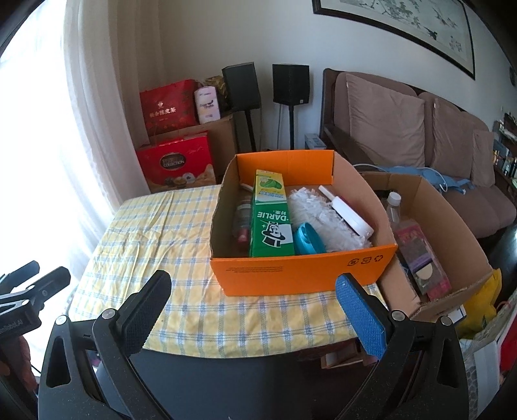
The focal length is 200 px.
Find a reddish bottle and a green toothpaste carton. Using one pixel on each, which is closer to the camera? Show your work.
Reddish bottle: pixel (242, 220), depth ≈ 37.0 cm
Green toothpaste carton: pixel (271, 226), depth ≈ 28.7 cm
Depths: 28.7 < 37.0
Closer to the camera: green toothpaste carton
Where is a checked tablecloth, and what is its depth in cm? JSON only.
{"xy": [155, 233], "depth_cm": 40.7}
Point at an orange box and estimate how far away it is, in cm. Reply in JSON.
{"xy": [300, 275], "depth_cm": 23.5}
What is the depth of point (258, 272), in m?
0.233
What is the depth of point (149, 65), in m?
0.670
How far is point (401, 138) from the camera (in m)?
0.771
